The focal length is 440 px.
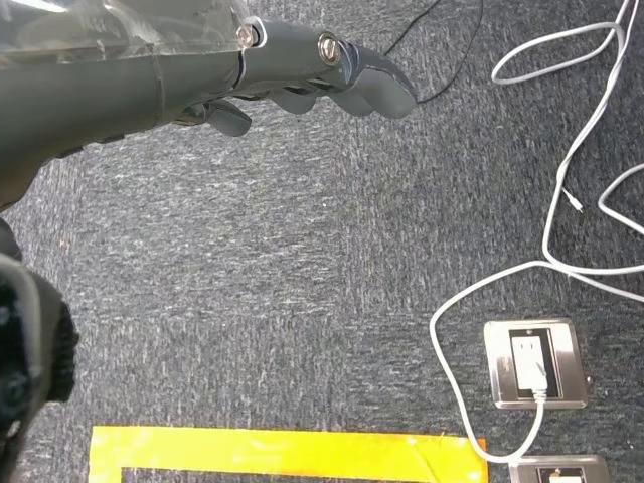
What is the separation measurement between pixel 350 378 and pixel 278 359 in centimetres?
12.4

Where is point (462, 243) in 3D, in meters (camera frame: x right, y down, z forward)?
(0.225, 0.002, 0.706)

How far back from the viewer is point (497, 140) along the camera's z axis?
0.735 metres

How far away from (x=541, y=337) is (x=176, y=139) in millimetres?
748

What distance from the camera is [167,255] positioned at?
0.813m

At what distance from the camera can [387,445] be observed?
65.7cm

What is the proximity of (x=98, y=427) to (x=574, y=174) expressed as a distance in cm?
91.7

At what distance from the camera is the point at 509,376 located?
0.639m

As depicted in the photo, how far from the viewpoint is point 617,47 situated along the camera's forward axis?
2.462 feet

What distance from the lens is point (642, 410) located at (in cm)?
60.8

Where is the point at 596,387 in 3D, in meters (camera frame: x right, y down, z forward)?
(0.384, 0.206, 0.620)

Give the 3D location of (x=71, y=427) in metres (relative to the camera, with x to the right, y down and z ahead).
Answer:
(-0.457, 0.339, 0.772)

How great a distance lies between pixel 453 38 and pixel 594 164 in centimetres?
32.8

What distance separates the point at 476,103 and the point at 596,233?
0.941 ft

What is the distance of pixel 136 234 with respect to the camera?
838 millimetres

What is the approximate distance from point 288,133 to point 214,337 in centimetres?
40.0

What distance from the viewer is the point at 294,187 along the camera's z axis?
2.601 ft

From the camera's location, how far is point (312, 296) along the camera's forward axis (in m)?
0.738
